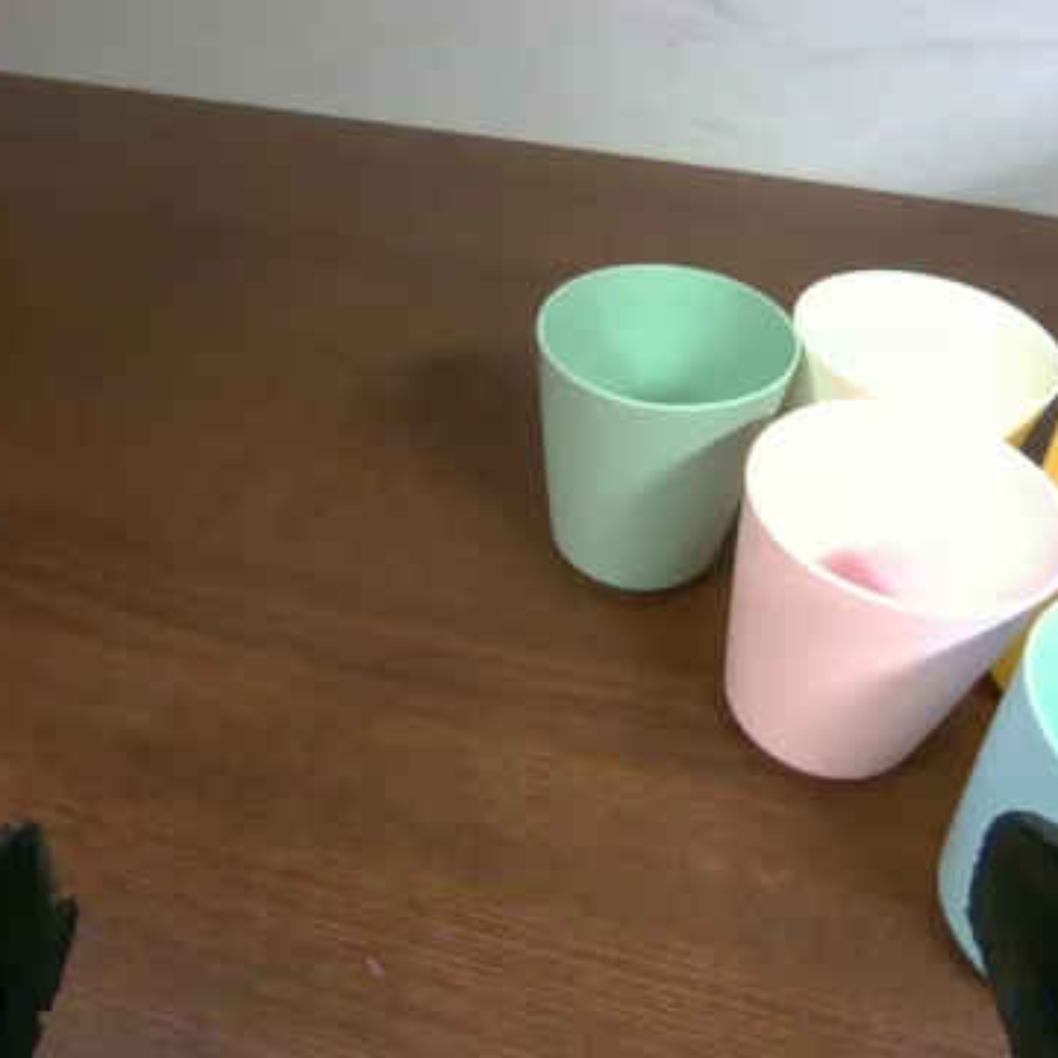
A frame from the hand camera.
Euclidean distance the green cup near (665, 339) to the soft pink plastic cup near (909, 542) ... 0.10m
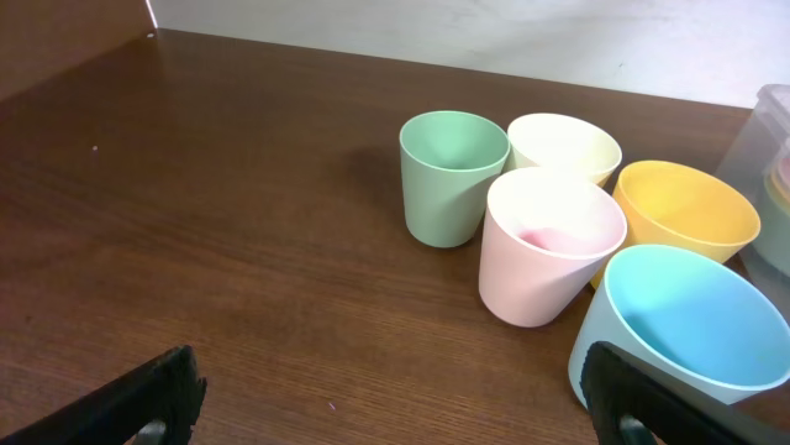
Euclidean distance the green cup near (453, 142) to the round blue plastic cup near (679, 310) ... 0.18m
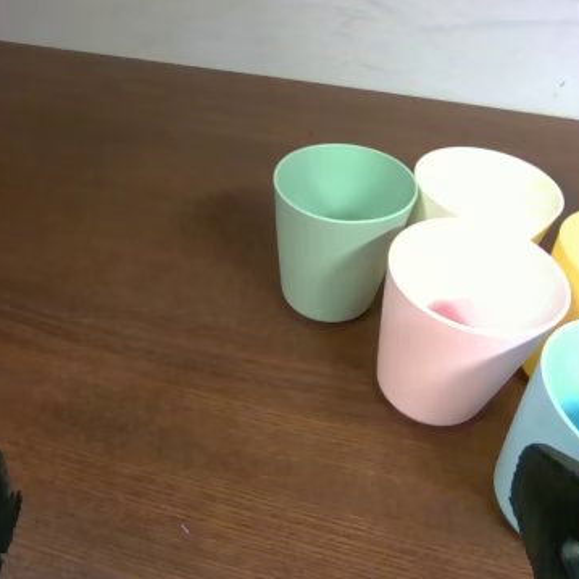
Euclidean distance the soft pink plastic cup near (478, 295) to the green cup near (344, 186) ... 0.10m
